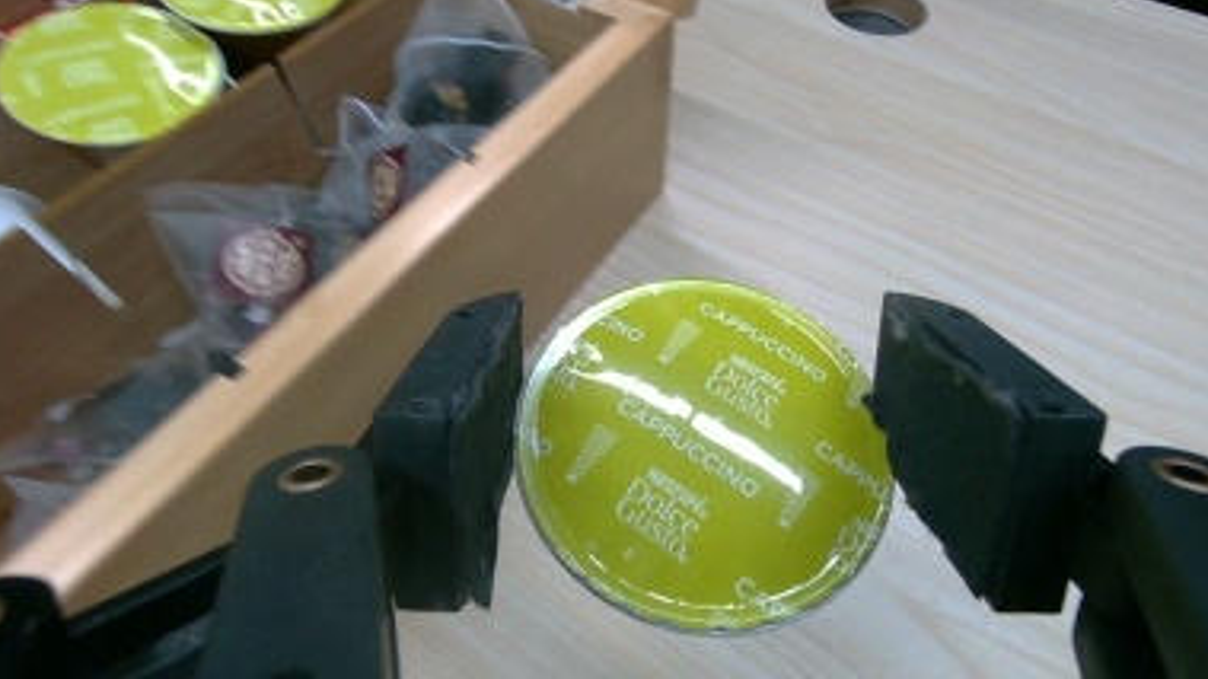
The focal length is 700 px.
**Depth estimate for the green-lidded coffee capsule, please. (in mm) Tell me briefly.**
Roughly 83 mm.

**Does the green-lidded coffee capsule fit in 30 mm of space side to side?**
no

